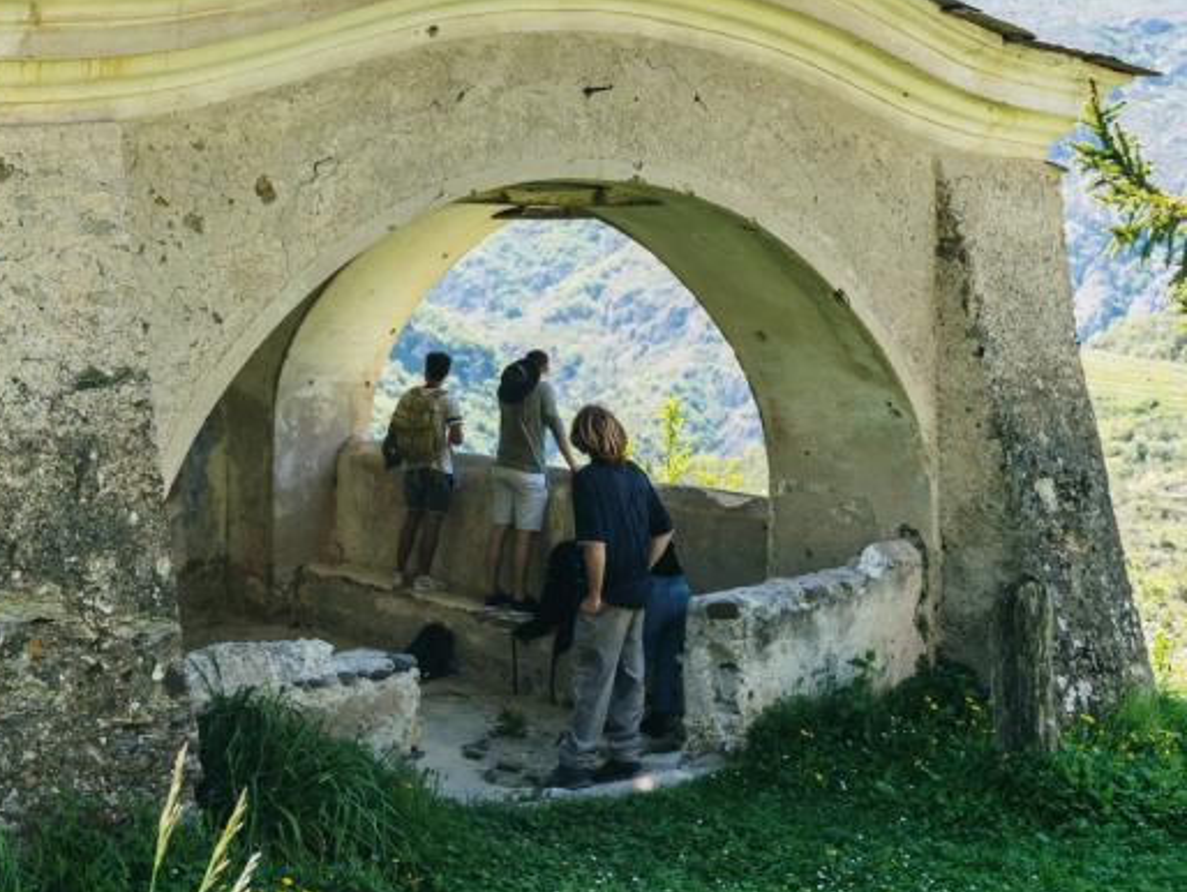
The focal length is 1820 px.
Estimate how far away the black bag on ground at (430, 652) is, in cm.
1007.8
